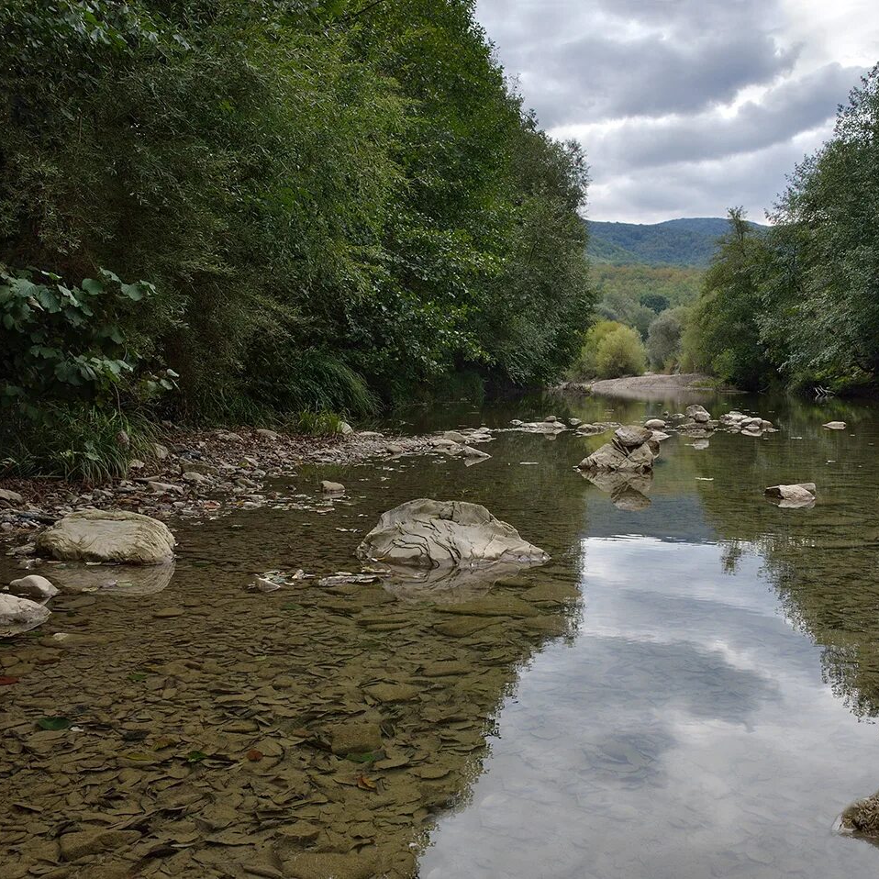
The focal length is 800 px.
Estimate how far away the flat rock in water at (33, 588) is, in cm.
441.4
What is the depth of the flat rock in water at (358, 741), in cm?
290.6
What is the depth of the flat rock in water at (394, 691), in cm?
333.0
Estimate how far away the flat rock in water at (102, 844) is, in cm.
222.3
